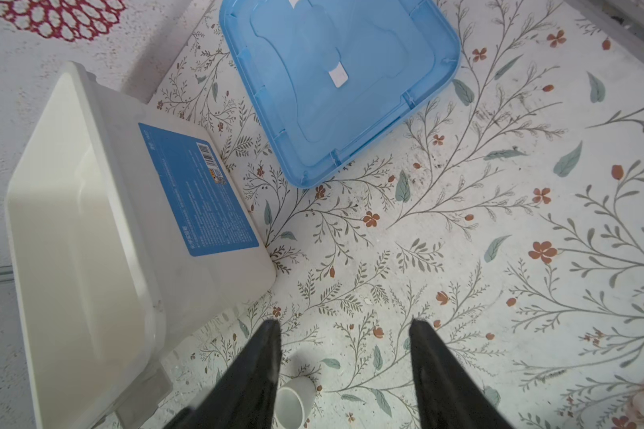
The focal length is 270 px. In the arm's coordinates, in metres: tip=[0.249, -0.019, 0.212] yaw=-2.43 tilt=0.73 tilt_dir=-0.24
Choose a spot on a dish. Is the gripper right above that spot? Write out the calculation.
Dish: at (295, 406)
Spot straight below the gripper: (435, 255)
Gap right in the picture ~ -0.174 m
Gap up in the picture ~ -0.182 m
Picture right, in the arm's axes = (cos(yaw), sin(yaw)) = (cos(-2.43), sin(-2.43)) = (-0.757, -0.653)
Picture up, in the arm's axes = (-sin(yaw), cos(yaw)) = (0.653, -0.757)
Move = gap right * picture right + gap up * picture up = -0.174 * (-0.757, -0.653) + (-0.182) * (0.653, -0.757) = (0.013, 0.251) m
New position = tip + move = (0.249, -0.019) + (0.013, 0.251) = (0.262, 0.232) m
Length of the move = sqrt(0.013**2 + 0.251**2) = 0.251 m
Lined up (within 0.02 m)? 0.251 >= 0.02, so no
